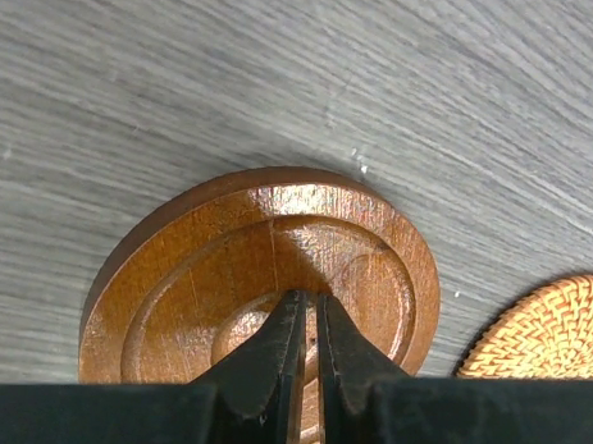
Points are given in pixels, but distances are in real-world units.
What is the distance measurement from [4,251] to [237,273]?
5.5 centimetres

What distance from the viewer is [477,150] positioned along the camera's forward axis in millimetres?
151

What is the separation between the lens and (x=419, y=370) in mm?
188

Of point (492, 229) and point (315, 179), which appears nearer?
point (315, 179)

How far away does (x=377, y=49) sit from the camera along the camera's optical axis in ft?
0.416

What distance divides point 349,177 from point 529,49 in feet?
0.207

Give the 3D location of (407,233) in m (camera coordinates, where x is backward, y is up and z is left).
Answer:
(-0.144, -0.003, -0.032)

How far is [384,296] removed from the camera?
0.153 meters

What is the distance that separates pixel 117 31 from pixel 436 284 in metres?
0.113

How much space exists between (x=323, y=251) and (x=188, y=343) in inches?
1.76

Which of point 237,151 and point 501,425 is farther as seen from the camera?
point 237,151

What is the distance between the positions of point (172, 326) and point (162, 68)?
0.214 ft

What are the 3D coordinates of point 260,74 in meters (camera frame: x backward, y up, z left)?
(-0.121, 0.035, 0.008)

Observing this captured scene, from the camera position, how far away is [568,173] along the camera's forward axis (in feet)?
0.549

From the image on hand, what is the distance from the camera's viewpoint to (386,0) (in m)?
0.122

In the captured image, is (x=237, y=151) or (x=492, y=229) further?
(x=492, y=229)

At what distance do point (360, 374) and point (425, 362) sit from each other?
11.4 centimetres

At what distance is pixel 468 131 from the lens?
0.481ft

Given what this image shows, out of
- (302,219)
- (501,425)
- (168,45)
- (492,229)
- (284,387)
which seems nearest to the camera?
(501,425)

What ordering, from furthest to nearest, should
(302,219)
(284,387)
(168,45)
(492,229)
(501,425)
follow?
(492,229), (302,219), (168,45), (284,387), (501,425)

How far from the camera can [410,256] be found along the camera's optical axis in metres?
0.148

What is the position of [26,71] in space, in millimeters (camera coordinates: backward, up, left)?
(-105, 31, 55)

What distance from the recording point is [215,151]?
125mm
